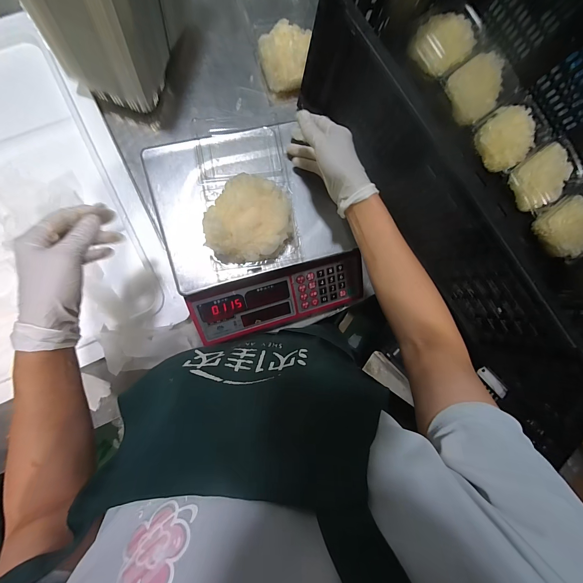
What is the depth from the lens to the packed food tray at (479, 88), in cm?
54.6
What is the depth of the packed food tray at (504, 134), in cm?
55.1
